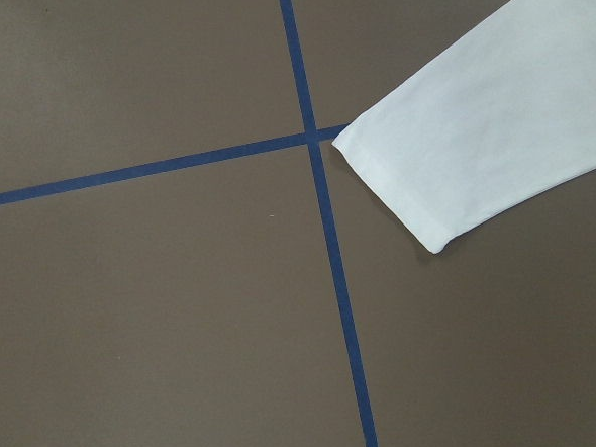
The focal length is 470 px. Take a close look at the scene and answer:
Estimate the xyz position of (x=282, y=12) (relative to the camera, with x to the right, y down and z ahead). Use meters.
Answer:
(-0.013, -0.181, 0.406)

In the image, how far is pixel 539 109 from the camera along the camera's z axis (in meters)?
0.387

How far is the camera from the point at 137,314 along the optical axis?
39.8cm

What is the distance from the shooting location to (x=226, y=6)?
40.9 cm

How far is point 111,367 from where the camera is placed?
396 mm

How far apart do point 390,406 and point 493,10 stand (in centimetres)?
34.1

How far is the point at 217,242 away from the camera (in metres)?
0.397

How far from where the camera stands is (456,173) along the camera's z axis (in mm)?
388

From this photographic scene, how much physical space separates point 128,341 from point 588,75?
17.48 inches

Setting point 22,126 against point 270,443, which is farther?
point 22,126

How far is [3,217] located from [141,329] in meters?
0.156

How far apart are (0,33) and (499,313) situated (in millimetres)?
493

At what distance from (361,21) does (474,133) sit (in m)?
0.135

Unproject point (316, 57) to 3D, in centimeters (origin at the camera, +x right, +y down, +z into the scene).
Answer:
(1.6, -14.2, 40.2)

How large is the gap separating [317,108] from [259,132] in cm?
5.4

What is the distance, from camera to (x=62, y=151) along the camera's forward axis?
41.0cm

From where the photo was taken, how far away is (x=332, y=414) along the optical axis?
1.256ft

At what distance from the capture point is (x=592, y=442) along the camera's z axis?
36.9 centimetres

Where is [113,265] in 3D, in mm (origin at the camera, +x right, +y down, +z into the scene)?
(-156, 36, 402)

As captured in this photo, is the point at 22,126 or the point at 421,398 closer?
the point at 421,398
